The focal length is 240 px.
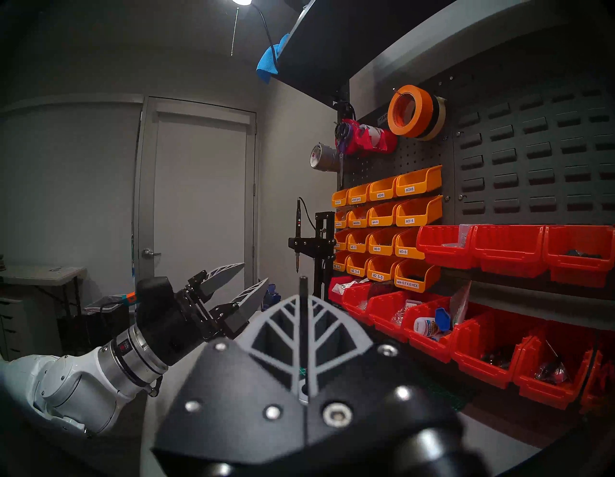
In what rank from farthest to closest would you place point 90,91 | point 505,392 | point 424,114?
point 90,91 > point 424,114 > point 505,392

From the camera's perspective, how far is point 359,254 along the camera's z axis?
2.479ft

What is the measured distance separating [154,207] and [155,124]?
76.5 centimetres

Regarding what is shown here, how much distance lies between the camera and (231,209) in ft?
7.52

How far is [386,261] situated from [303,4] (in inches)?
43.27

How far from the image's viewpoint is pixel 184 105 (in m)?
2.03

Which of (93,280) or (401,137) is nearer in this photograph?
(401,137)

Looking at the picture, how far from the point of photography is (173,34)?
1.75 metres

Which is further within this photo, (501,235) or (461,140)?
(461,140)

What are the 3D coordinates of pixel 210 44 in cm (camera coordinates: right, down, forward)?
(-90.2, -185.7, 195.4)

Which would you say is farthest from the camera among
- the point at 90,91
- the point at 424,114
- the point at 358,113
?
the point at 90,91

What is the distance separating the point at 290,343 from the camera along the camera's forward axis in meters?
0.08

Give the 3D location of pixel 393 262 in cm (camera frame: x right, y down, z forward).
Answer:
(24.9, 7.2, 63.6)

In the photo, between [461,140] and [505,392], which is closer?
[505,392]

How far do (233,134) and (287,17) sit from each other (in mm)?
1153

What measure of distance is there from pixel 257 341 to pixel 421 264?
1.885 feet

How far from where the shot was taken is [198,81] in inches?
81.47

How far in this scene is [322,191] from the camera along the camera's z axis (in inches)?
50.41

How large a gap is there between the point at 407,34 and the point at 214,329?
3.545 feet

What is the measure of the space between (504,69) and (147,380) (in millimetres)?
823

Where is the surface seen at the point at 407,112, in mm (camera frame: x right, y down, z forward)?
(260, -310, 548)

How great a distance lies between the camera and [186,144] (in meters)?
2.10

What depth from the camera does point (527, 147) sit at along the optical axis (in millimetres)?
363
